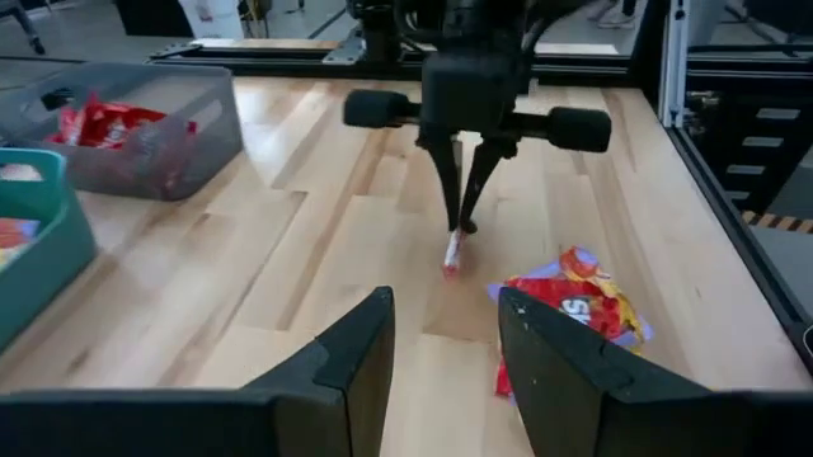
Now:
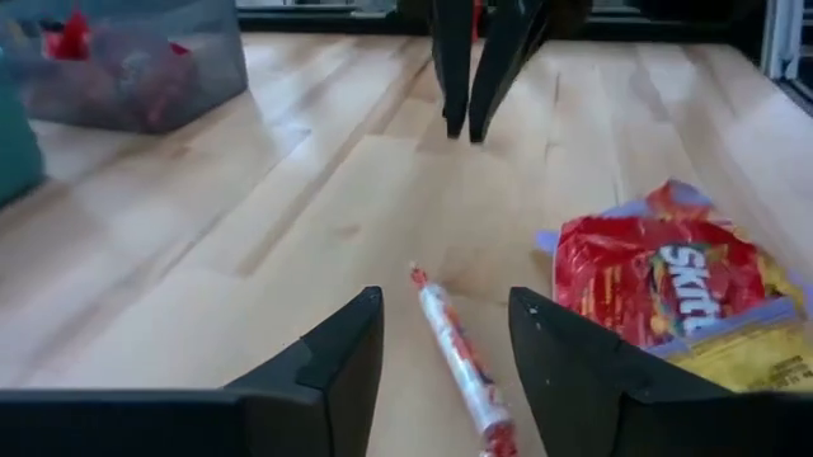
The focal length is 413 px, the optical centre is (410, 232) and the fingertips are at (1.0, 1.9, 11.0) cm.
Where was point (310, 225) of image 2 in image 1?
[324, 285]
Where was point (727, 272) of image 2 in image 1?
[601, 315]
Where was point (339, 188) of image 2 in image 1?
[340, 249]
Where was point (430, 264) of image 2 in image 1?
[416, 313]
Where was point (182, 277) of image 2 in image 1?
[236, 335]
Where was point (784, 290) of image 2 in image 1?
[634, 323]
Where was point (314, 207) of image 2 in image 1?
[324, 268]
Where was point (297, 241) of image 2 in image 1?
[317, 300]
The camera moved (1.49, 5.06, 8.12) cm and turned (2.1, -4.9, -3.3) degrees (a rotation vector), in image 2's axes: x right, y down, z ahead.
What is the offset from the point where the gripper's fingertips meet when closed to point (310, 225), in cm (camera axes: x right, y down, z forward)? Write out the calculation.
Match in image 1: (324, 285)
Lens distortion: small
Corrected for the turn = (324, 285) rotated by (-2.1, 4.9, 3.3) degrees = (357, 296)
Parallax in y = 296 − 225 = 71 px
Pixels from centre = 296 − 232 = 64 px
Depth = (focal length × move down − pixels from centre × move ahead) ÷ parallax = (413 × 5.06 − 64 × 8.12) ÷ 71 = (2089.78 − 519.68) ÷ 71 = 1570.1 ÷ 71 = 22.1 cm
Right of the camera = (x − centre x) × depth ÷ focal length = (310 − 410) × 22.1 ÷ 413 = -5.4 cm
Down from the camera = (y − centre y) × depth ÷ focal length = (225 − 232) × 22.1 ÷ 413 = -0.4 cm
From the fingertips = (right, down, depth) − fingertips = (-5.4, -0.4, 22.1) − (1.0, 1.9, 11.0) = (-6.4, -2.3, 11.1) cm
Would closing now pinch that exact spot? no
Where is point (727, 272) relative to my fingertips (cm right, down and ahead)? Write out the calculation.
Match in image 1: (601, 315)
Lens distortion: small
Corrected for the turn = (601, 315) rotated by (-2.1, 4.9, 3.3) degrees = (642, 348)
Parallax in x = 642 − 727 = -85 px
Pixels from centre = 642 − 410 = 232 px
Depth = (focal length × move right − pixels from centre × move ahead) ÷ parallax = (413 × 1.49 − 232 × 8.12) ÷ (-85) = (615.37 − 1883.84) ÷ (-85) = -1268.47 ÷ (-85) = 14.9 cm
Right of the camera ≈ 11.6 cm
Down from the camera ≈ 1.5 cm
From the fingertips = (right, down, depth) − fingertips = (11.6, 1.5, 14.9) − (1.0, 1.9, 11.0) = (10.6, -0.4, 3.9) cm
Would closing now pinch that exact spot? no
